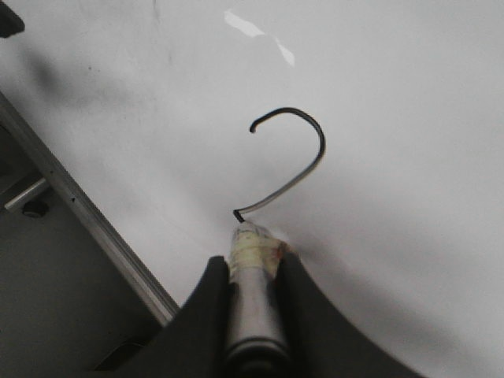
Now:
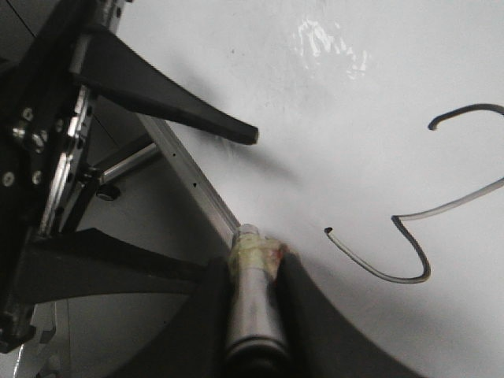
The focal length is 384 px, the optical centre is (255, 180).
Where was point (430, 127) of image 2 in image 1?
[251, 131]
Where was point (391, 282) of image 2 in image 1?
hidden
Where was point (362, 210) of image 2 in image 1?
[212, 209]
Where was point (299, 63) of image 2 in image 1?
[146, 77]
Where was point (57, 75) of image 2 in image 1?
out of view
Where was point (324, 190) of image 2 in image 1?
[181, 194]
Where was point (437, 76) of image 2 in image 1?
[250, 85]
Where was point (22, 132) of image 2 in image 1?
out of view
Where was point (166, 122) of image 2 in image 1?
[42, 140]
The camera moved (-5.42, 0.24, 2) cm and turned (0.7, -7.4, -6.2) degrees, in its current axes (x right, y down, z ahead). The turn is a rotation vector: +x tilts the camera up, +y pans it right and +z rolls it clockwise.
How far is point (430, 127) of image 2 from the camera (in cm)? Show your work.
In image 1: (251, 131)
Lens distortion: small
Corrected for the turn = (251, 131) rotated by (-0.7, 7.4, 6.2) degrees = (306, 138)
Disparity in x = 306 - 430 = -124 px
Pixels from centre = 306 - 255 = 51 px
Depth = (focal length · move right - pixels from centre · move ahead) / disparity = (384 · (-5.42) - 51 · 2) / (-124) = (-2081.28 - 102) / (-124) = -2183.28 / (-124) = 17.6 cm
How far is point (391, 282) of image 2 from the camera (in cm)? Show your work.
In image 1: hidden, so can't triangulate
Depth ≈ 19.5 cm
